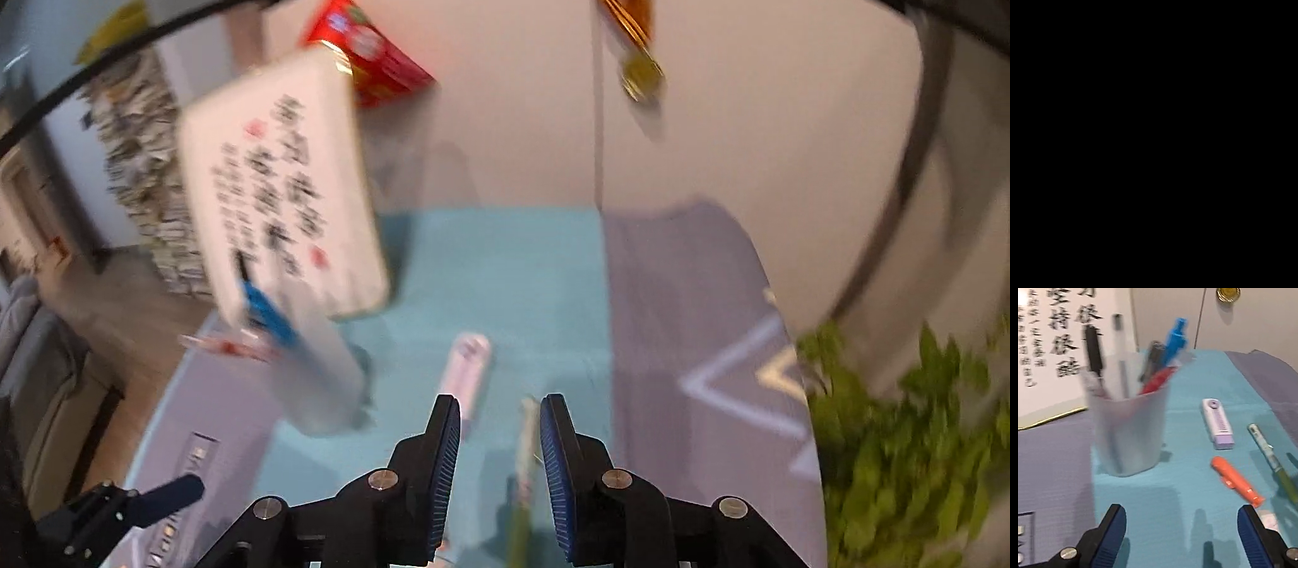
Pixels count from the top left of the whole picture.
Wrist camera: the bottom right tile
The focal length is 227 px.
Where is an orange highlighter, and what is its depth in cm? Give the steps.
Position in the image: (1237, 483)
Edge pixels: (1212, 458), (1260, 506)
Size in the image = sqrt((1260 - 1212)^2 + (506 - 458)^2) = 68 px
Actual size: about 6.9 cm
Distance = focal length * actual size / size in the image = 227 * 6.9 / 68 = 23.0 cm
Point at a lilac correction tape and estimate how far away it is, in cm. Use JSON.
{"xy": [1218, 422], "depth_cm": 26.6}
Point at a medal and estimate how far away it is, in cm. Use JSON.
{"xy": [1229, 290], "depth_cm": 46.9}
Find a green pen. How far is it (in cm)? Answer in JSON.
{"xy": [1276, 465], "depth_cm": 24.7}
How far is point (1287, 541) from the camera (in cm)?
19.0
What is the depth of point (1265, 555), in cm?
7.4
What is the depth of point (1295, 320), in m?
0.57
